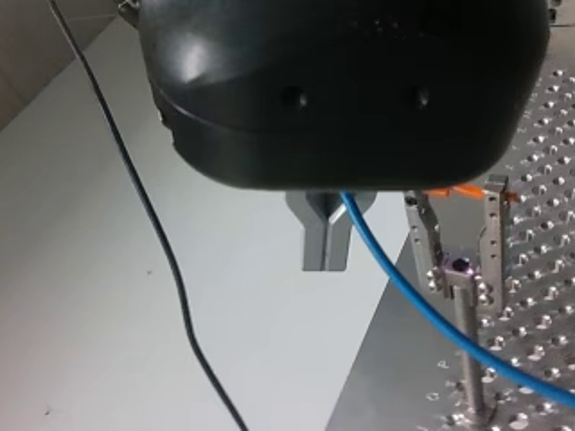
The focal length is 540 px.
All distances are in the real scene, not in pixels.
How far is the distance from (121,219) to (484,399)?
1521mm

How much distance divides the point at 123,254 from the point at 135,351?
0.353 metres

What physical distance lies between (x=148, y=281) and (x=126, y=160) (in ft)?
3.871

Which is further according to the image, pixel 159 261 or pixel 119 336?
pixel 159 261

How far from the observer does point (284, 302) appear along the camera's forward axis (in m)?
1.277

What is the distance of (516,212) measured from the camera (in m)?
0.359

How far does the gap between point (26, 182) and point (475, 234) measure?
1966mm

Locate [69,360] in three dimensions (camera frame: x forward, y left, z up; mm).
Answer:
(1341, 539, -358)

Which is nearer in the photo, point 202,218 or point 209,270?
point 209,270

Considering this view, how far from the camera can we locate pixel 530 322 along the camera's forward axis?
304 millimetres

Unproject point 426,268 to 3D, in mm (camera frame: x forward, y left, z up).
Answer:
(204, -52, -20)

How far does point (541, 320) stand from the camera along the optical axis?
30.5cm

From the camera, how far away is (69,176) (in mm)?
1931

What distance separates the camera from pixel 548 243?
1.101ft

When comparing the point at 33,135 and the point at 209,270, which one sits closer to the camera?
the point at 209,270

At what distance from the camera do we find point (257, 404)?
1106mm

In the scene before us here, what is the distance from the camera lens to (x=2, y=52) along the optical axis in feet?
7.678
